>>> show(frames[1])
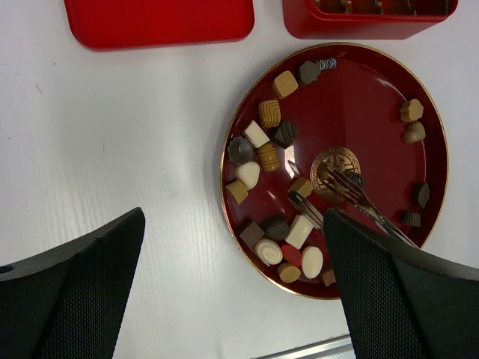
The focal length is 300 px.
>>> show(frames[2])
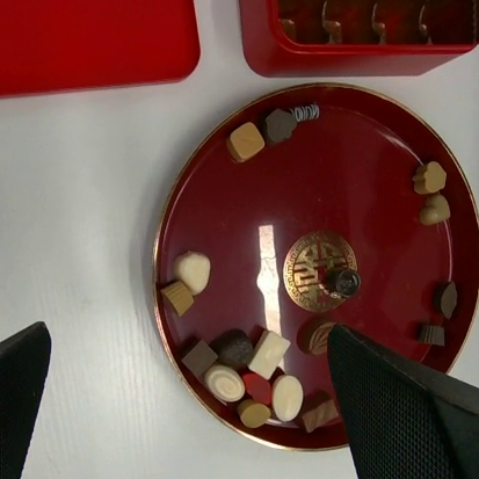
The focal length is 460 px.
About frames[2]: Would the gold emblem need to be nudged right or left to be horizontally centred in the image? Left
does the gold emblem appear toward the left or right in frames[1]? Right
